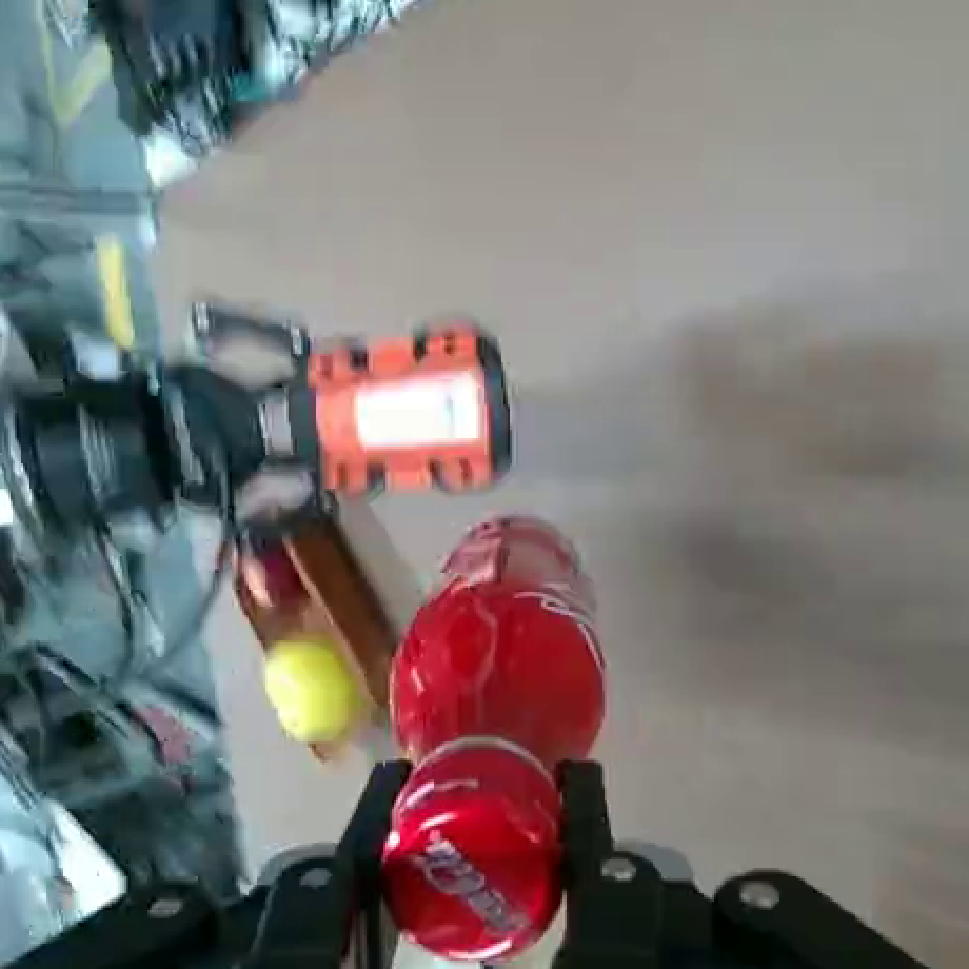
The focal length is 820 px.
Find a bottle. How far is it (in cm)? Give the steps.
Position in the image: (500, 664)
Endpoints: (397, 734), (592, 741)
Size in the image = √((592 - 397)² + (741 - 734)²) = 195 px
Physical size ≈ 4.1 cm
Depth = focal length · physical size / size in the image = 820 · 4.1 / 195 = 17.2 cm
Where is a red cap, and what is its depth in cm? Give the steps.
Position in the image: (472, 847)
Endpoints: (386, 848), (557, 848)
Size in the image = 557 - 386 = 171 px
Physical size ≈ 2.5 cm
Depth = focal length · physical size / size in the image = 820 · 2.5 / 171 = 12.0 cm
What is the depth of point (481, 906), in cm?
11.6
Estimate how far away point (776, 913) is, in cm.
9.7
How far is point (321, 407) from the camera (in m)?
0.327
